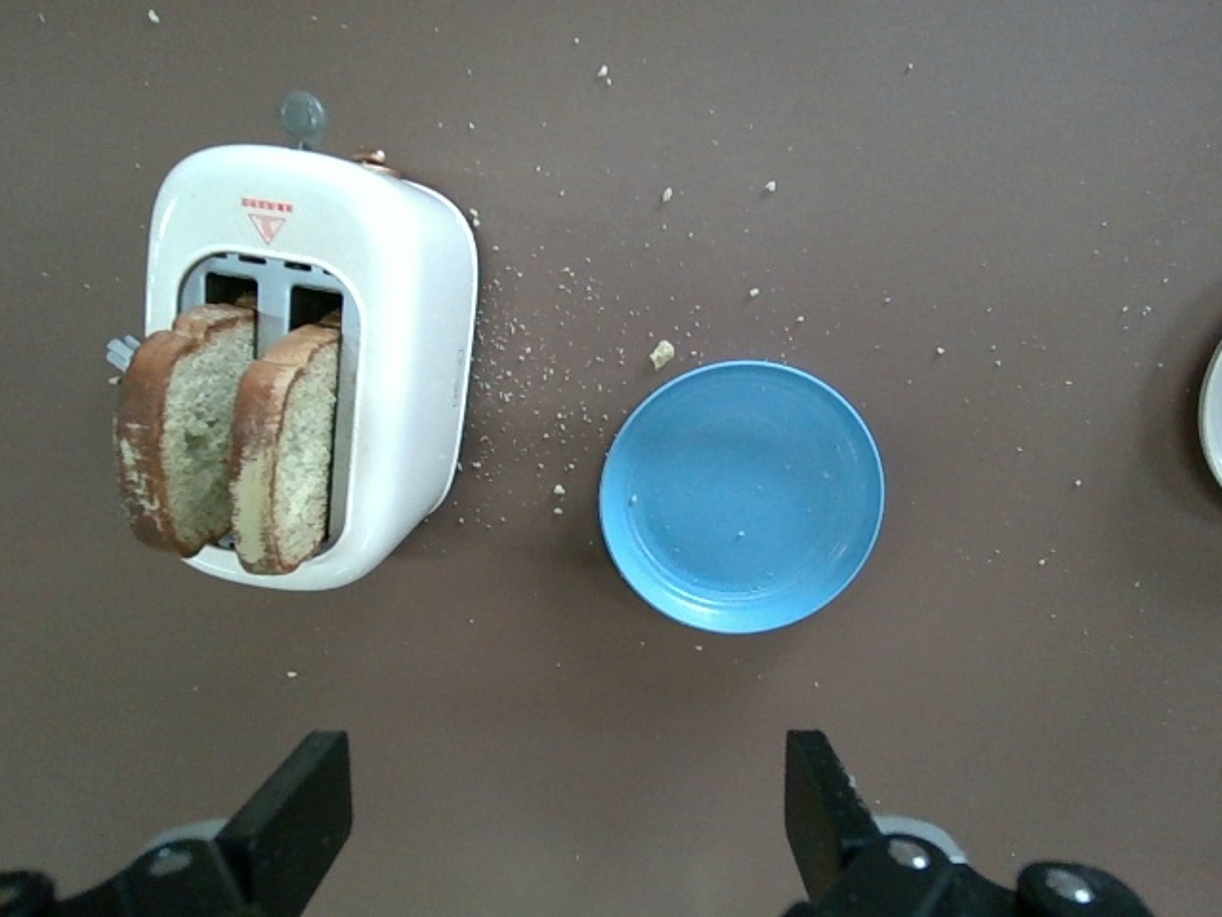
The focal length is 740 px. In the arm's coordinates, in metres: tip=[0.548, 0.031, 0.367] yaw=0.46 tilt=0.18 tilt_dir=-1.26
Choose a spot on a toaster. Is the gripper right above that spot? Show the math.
Toaster: pixel (319, 234)
Spot straight below the gripper: (615, 414)
Error right in the picture ≈ -0.131 m
Error up in the picture ≈ 0.119 m
Picture right, in the arm's axes = (cos(yaw), sin(yaw)) = (cos(0.46), sin(0.46)) = (0.896, 0.444)
Picture up, in the arm's axes = (-sin(yaw), cos(yaw)) = (-0.444, 0.896)
Move = error right × picture right + error up × picture up = -0.131 × (0.896, 0.444) + 0.119 × (-0.444, 0.896) = (-0.170, 0.048) m
Target = tip + move = (0.548, 0.031) + (-0.170, 0.048) = (0.378, 0.079) m
Distance to move = √((-0.170)² + 0.048²) = 0.177 m
Lined up (within 0.02 m)? 0.177 ≥ 0.02, so no
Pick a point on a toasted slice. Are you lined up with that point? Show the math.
Toasted slice: pixel (180, 383)
Spot straight below the gripper: (615, 414)
Error right in the picture ≈ -0.174 m
Error up in the picture ≈ 0.059 m
Picture right, in the arm's axes = (cos(yaw), sin(yaw)) = (cos(0.46), sin(0.46)) = (0.896, 0.444)
Picture up, in the arm's axes = (-sin(yaw), cos(yaw)) = (-0.444, 0.896)
Move = error right × picture right + error up × picture up = -0.174 × (0.896, 0.444) + 0.059 × (-0.444, 0.896) = (-0.182, -0.024) m
Target = tip + move = (0.548, 0.031) + (-0.182, -0.024) = (0.366, 0.007) m
Distance to move = √((-0.182)² + (-0.024)²) = 0.184 m
Lined up (within 0.02 m)? 0.184 ≥ 0.02, so no
